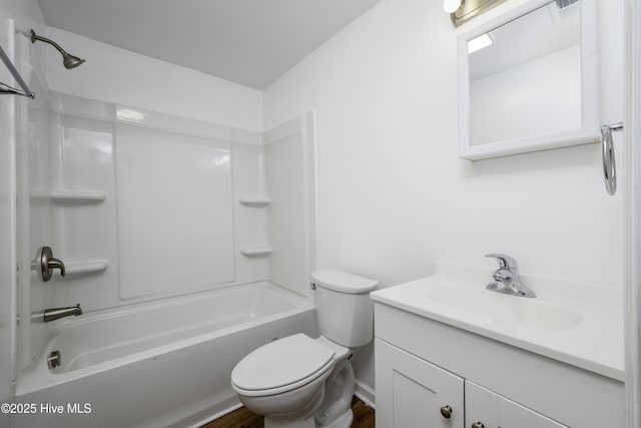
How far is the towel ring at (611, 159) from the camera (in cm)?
68.6
